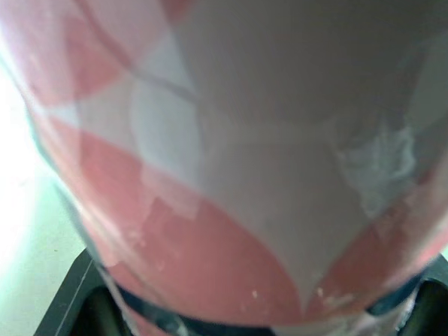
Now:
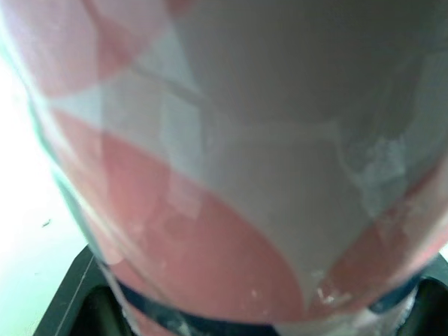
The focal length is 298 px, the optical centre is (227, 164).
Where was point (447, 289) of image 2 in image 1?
on the gripper
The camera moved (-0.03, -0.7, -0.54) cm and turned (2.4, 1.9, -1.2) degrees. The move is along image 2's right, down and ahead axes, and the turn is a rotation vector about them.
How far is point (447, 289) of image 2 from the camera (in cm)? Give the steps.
In image 1: it moves with the camera, so can't triangulate
Depth by eye ≈ 5.5 cm
